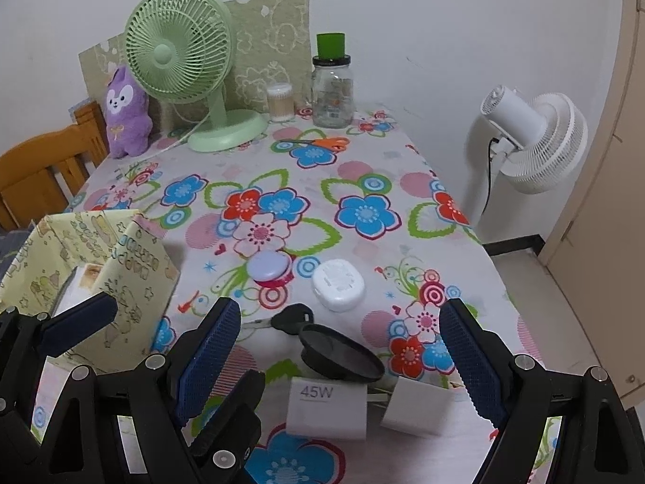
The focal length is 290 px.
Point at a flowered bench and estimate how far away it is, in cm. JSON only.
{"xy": [370, 184], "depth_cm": 40.9}
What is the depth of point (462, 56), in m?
0.60
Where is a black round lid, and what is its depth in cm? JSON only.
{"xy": [342, 354], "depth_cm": 20.7}
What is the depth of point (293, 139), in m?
0.52
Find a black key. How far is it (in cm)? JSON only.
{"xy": [290, 321], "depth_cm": 24.9}
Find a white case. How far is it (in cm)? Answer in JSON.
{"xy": [339, 283], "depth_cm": 26.2}
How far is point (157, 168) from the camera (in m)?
0.48
